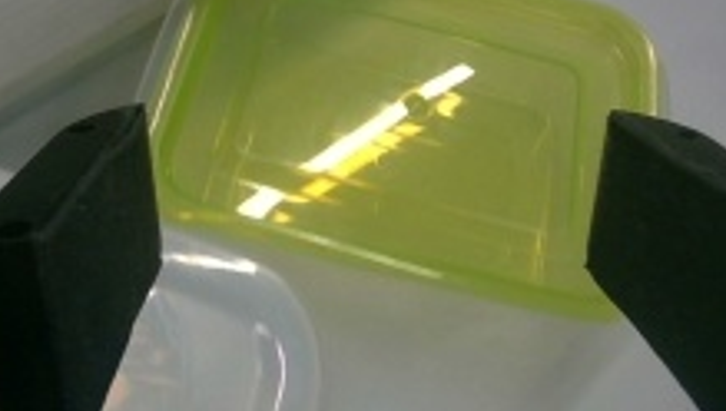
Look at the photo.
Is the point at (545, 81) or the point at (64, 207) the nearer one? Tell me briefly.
It's the point at (64, 207).
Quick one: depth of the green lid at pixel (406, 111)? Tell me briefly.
It's roughly 255mm from the lens.
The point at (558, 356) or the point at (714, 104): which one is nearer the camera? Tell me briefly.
The point at (558, 356) sits closer.
